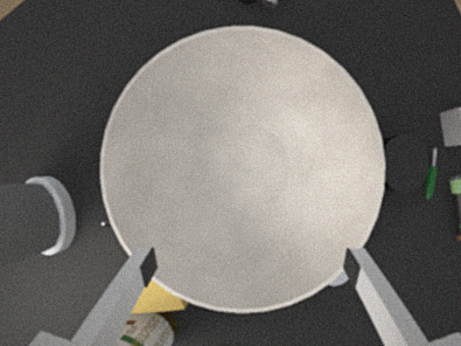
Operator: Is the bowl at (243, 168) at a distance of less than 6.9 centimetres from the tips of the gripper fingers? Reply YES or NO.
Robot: NO
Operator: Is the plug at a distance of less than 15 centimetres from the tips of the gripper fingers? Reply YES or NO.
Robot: NO
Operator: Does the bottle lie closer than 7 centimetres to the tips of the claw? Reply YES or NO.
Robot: NO
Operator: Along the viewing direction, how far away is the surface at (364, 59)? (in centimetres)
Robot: Approx. 22 centimetres
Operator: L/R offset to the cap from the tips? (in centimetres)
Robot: 13 centimetres right
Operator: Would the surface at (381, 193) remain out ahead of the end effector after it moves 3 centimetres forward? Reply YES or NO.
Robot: YES
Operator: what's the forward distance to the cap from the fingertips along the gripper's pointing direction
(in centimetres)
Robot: Approx. 9 centimetres
